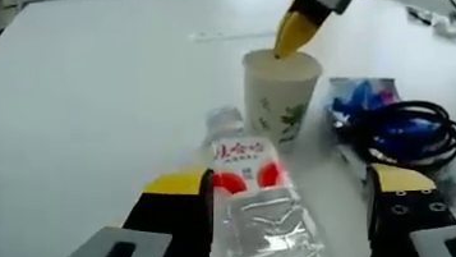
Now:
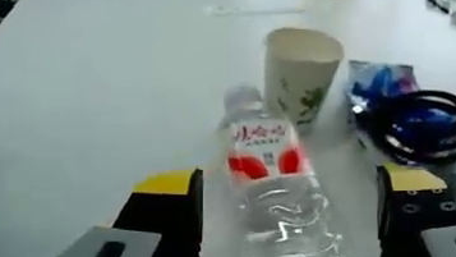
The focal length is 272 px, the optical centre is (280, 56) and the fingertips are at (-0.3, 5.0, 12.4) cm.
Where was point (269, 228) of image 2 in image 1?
[253, 241]
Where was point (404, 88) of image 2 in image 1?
[385, 101]
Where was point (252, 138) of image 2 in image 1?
[231, 155]
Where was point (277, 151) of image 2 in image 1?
[256, 166]
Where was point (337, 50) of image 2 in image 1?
[316, 68]
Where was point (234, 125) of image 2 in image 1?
[214, 144]
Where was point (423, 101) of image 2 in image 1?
[404, 112]
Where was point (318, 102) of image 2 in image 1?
[299, 120]
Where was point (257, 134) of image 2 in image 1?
[236, 151]
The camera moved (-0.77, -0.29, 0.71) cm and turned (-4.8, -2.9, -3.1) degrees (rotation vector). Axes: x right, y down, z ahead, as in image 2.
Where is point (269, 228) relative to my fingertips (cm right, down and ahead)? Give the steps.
In image 1: (253, 241)
Lens distortion: too large to triangulate
Estimated depth ≈ 10.8 cm
Right of the camera ≈ -0.5 cm
Down from the camera ≈ 8.0 cm
From the fingertips = (right, down, depth) − fingertips = (-0.5, 8.0, 10.8) − (-0.3, 5.0, 12.4) = (-0.2, 3.0, -1.6) cm
Between the fingers? no
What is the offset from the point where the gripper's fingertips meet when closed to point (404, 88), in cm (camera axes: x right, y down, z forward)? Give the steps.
In image 1: (385, 101)
Lens distortion: too large to triangulate
Estimated depth ≈ 31.5 cm
Right of the camera ≈ 15.5 cm
Down from the camera ≈ 4.1 cm
From the fingertips = (right, down, depth) − fingertips = (15.5, 4.1, 31.5) − (-0.3, 5.0, 12.4) = (15.8, -0.9, 19.1) cm
Between the fingers? no
